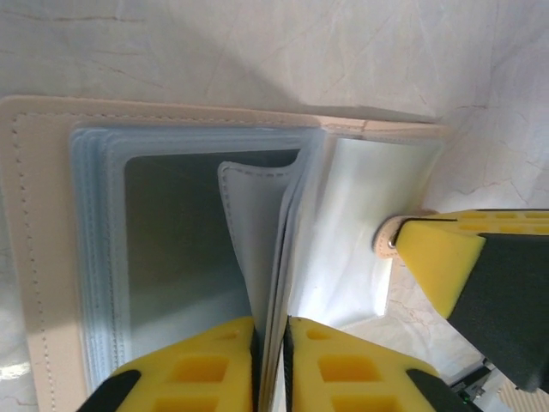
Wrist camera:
The distance from the camera to the spot at x=17, y=105 is 67 mm.
Along the camera's viewing axis, the card holder at x=39, y=215 is 78 mm out.
The spot at x=392, y=155 lies at roughly 140 mm from the camera.
The spot at x=366, y=343 sits 72 mm from the camera.
The actual distance between the spot at x=392, y=155 and the spot at x=30, y=51 is close to 124 mm.
Comparing the spot at x=195, y=89 with the spot at x=354, y=298, the object at greater depth is the spot at x=354, y=298.
The distance from the camera to the spot at x=105, y=74 is 73 mm.
